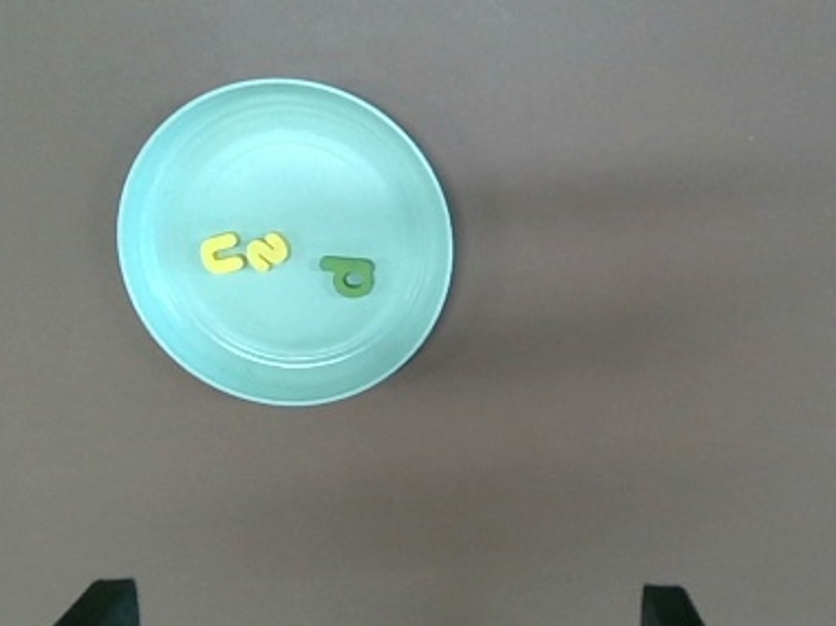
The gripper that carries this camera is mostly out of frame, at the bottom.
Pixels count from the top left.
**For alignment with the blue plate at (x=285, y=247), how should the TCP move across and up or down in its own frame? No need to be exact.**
It's 9 cm to the left and 5 cm up in the gripper's frame.

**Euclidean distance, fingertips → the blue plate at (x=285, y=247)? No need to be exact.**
I'd put it at 38 cm.

